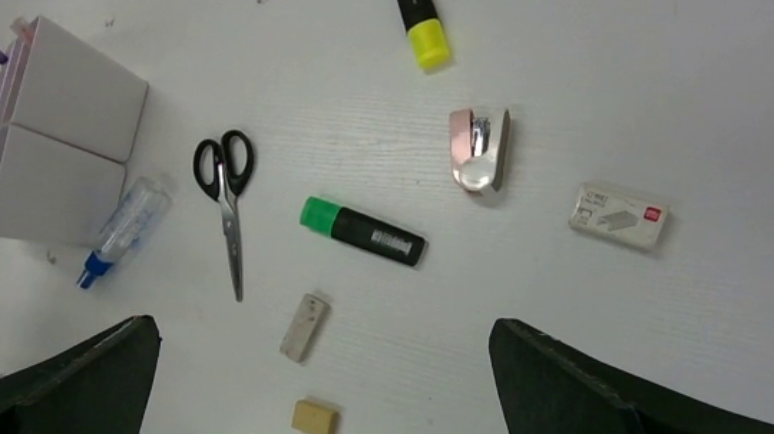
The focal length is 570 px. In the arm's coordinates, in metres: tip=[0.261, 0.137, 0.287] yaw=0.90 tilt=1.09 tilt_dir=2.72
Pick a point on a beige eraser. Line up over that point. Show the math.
Beige eraser: pixel (316, 417)
Where the gripper would land: (496, 346)
Gap right in the picture ≈ -0.137 m
Gap up in the picture ≈ -0.054 m
Picture right, in the arm's axes = (cos(yaw), sin(yaw)) = (cos(0.90), sin(0.90)) = (0.622, 0.783)
Picture up, in the arm's axes = (-sin(yaw), cos(yaw)) = (-0.783, 0.622)
Move = gap right * picture right + gap up * picture up = -0.137 * (0.622, 0.783) + (-0.054) * (-0.783, 0.622) = (-0.043, -0.141) m
Target = tip + move = (0.261, 0.137) + (-0.043, -0.141) = (0.218, -0.004) m
Distance to move = sqrt((-0.043)^2 + (-0.141)^2) = 0.147 m
Lined up before moving (within 0.02 m)? 0.147 >= 0.02, so no
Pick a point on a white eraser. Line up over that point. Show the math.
White eraser: pixel (619, 215)
Where the gripper would land: (496, 346)
Gap right in the picture ≈ 0.086 m
Gap up in the picture ≈ 0.082 m
Picture right, in the arm's axes = (cos(yaw), sin(yaw)) = (cos(0.90), sin(0.90)) = (0.622, 0.783)
Picture up, in the arm's axes = (-sin(yaw), cos(yaw)) = (-0.783, 0.622)
Move = gap right * picture right + gap up * picture up = 0.086 * (0.622, 0.783) + 0.082 * (-0.783, 0.622) = (-0.011, 0.118) m
Target = tip + move = (0.261, 0.137) + (-0.011, 0.118) = (0.250, 0.255) m
Distance to move = sqrt((-0.011)^2 + 0.118^2) = 0.119 m
Lined up before moving (within 0.02 m)? 0.119 >= 0.02, so no
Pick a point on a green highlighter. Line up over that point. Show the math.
Green highlighter: pixel (361, 232)
Where the gripper would land: (496, 346)
Gap right in the picture ≈ -0.094 m
Gap up in the picture ≈ 0.088 m
Picture right, in the arm's axes = (cos(yaw), sin(yaw)) = (cos(0.90), sin(0.90)) = (0.622, 0.783)
Picture up, in the arm's axes = (-sin(yaw), cos(yaw)) = (-0.783, 0.622)
Move = gap right * picture right + gap up * picture up = -0.094 * (0.622, 0.783) + 0.088 * (-0.783, 0.622) = (-0.127, -0.019) m
Target = tip + move = (0.261, 0.137) + (-0.127, -0.019) = (0.134, 0.118) m
Distance to move = sqrt((-0.127)^2 + (-0.019)^2) = 0.128 m
Lined up before moving (within 0.02 m)? 0.128 >= 0.02, so no
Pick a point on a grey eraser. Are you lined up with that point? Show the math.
Grey eraser: pixel (306, 327)
Where the gripper would land: (496, 346)
Gap right in the picture ≈ -0.145 m
Gap up in the picture ≈ 0.016 m
Picture right, in the arm's axes = (cos(yaw), sin(yaw)) = (cos(0.90), sin(0.90)) = (0.622, 0.783)
Picture up, in the arm's axes = (-sin(yaw), cos(yaw)) = (-0.783, 0.622)
Move = gap right * picture right + gap up * picture up = -0.145 * (0.622, 0.783) + 0.016 * (-0.783, 0.622) = (-0.103, -0.104) m
Target = tip + move = (0.261, 0.137) + (-0.103, -0.104) = (0.158, 0.033) m
Distance to move = sqrt((-0.103)^2 + (-0.104)^2) = 0.146 m
Lined up (within 0.02 m)? 0.146 >= 0.02, so no
